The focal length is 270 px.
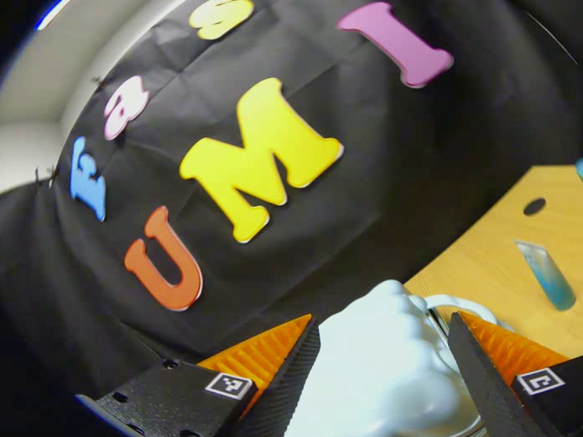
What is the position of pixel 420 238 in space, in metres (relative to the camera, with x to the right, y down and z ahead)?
(0.266, 0.051, 0.507)

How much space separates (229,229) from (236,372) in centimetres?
54.8

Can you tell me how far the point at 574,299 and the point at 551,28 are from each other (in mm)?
703

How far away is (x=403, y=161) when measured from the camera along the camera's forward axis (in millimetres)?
492

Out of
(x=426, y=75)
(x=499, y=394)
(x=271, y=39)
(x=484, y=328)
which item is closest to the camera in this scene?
(x=499, y=394)

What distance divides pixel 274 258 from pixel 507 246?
0.483m

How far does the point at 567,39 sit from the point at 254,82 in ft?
2.622

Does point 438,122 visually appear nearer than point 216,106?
Yes

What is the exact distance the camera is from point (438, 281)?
455 millimetres

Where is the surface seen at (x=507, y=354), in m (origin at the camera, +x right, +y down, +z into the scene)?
(0.080, 0.068, 0.069)

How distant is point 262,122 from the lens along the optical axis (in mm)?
563

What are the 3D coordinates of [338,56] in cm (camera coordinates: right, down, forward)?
(7.3, -41.5, 50.0)

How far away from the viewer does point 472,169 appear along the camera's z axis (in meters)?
0.454

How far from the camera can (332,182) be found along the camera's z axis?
536 mm

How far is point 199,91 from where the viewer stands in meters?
0.615

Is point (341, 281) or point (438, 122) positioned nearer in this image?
point (438, 122)

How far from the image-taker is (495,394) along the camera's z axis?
0.168ft

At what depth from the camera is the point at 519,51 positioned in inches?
13.09

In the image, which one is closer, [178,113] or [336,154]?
[336,154]

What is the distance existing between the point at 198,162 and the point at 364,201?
16.34 inches

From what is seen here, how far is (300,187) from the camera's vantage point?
21.87 inches

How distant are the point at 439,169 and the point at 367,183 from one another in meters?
0.155

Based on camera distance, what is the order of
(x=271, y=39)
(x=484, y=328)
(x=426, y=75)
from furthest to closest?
1. (x=271, y=39)
2. (x=426, y=75)
3. (x=484, y=328)
